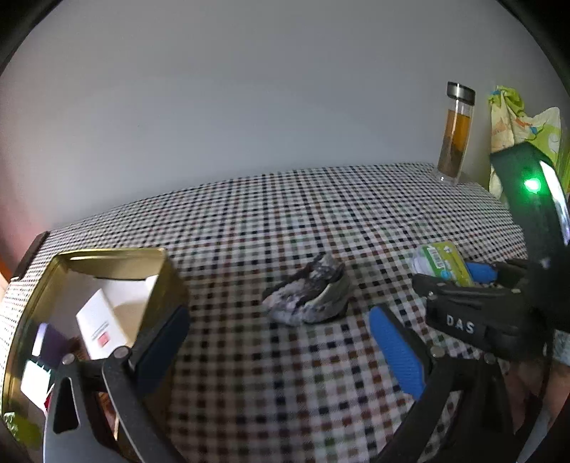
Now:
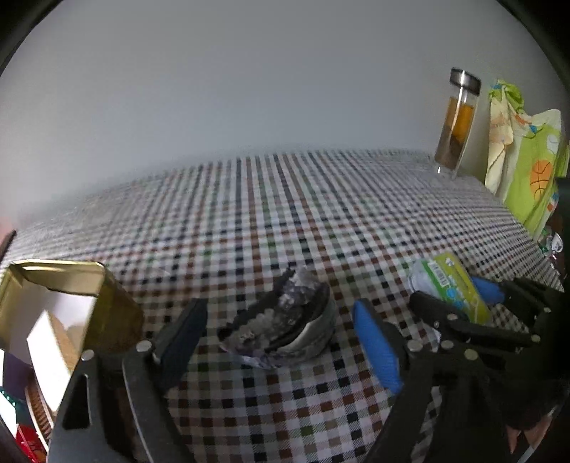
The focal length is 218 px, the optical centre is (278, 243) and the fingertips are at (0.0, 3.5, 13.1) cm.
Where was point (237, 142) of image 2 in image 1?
[259, 160]
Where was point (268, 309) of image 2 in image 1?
[301, 279]
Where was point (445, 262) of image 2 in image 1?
[443, 249]
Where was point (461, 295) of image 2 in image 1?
[454, 277]
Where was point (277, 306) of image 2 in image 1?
[308, 277]
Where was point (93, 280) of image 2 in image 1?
[150, 264]
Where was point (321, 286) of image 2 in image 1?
[339, 268]
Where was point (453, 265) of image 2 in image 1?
[450, 252]
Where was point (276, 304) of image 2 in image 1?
[307, 276]
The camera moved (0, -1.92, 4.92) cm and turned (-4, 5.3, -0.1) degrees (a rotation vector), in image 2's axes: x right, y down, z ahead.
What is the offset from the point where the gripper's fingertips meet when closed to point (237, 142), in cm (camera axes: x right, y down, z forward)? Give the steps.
Match in image 1: (259, 160)
Lens distortion: small
With the camera's turn undone = (259, 160) rotated by (4, -5.3, 0.1) degrees = (238, 141)
Shift in x = 238 − 237 = 1 px, too small to triangulate
Depth ≈ 30.3 cm
Right of the camera ≈ -6.3 cm
Down from the camera ≈ -15.3 cm
From the fingertips = (right, down, depth) − fingertips = (-6.3, -15.3, 30.3) − (0.0, 3.5, 13.1) = (-6.3, -18.8, 17.2) cm
Between the fingers? no
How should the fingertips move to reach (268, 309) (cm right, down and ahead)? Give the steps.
Match in image 1: (301, 279)
Lens distortion: small
With the camera's turn undone = (301, 279) rotated by (4, -5.3, 0.1) degrees = (281, 263)
Shift in y = 263 − 309 = -46 px
Pixels from centre = 263 − 243 = 20 px
Depth = (focal length × move down − pixels from centre × move ahead) ÷ shift = (218 × (-1.92) − 20 × 4.92) ÷ (-46) = (-418.56 − 98.4) ÷ (-46) = -516.96 ÷ (-46) = 11.2 cm
Right of the camera = (x − centre x) × depth ÷ focal length = (268 − 278) × 11.2 ÷ 218 = -0.5 cm
Down from the camera = (y − centre y) × depth ÷ focal length = (309 − 243) × 11.2 ÷ 218 = 3.4 cm
From the fingertips = (right, down, depth) − fingertips = (-0.5, 3.4, 11.2) − (0.0, 3.5, 13.1) = (-0.5, -0.1, -1.9) cm
Between the fingers? yes
